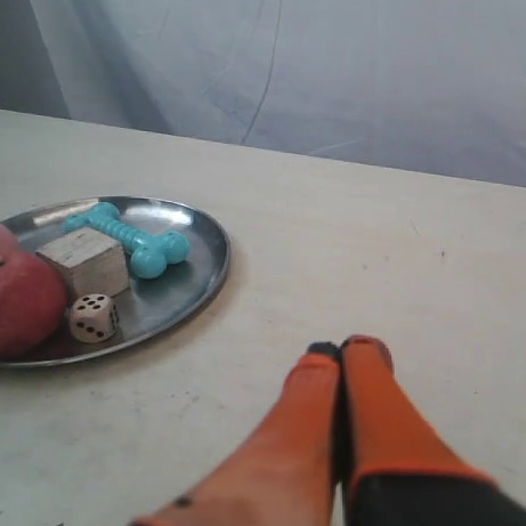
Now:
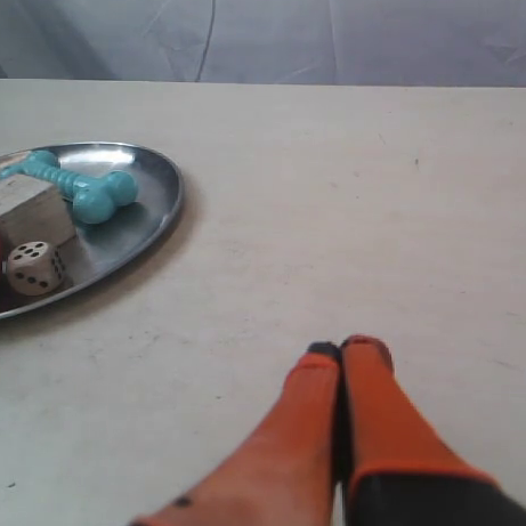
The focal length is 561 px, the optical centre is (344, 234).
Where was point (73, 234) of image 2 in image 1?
[127, 286]
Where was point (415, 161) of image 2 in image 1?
[442, 253]
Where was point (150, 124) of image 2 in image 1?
[201, 185]
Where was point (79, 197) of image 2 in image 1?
[137, 254]
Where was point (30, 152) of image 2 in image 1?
[94, 201]
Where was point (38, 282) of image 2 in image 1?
[95, 332]
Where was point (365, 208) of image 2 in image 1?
[392, 294]
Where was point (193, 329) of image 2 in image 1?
[229, 394]
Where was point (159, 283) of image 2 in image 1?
[200, 345]
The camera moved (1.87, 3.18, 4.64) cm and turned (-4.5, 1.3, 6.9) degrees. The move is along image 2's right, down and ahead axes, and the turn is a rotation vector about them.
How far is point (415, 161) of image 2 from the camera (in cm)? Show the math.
In image 1: (442, 253)
Lens distortion: small
Corrected for the turn = (442, 253) rotated by (4.5, -1.3, -6.9) degrees = (428, 198)
Shift in y = 198 - 161 = 37 px
Pixels from centre = 198 - 234 = -36 px
Depth = (focal length * move down - pixels from centre * move ahead) / shift = (561 * 3.18 - (-36) * 4.64) / 37 = (1783.98 - (-167.04)) / 37 = 1951.02 / 37 = 52.7 cm
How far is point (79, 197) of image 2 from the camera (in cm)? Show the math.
In image 1: (137, 254)
Lens distortion: small
Corrected for the turn = (137, 254) rotated by (4.5, -1.3, -6.9) degrees = (124, 236)
Shift in x = 124 - 79 = 45 px
Pixels from centre = 124 - 344 = -220 px
Depth = (focal length * move right - pixels from centre * move ahead) / shift = (561 * 1.87 - (-220) * 4.64) / 45 = (1049.07 - (-1020.8)) / 45 = 2069.87 / 45 = 46.0 cm
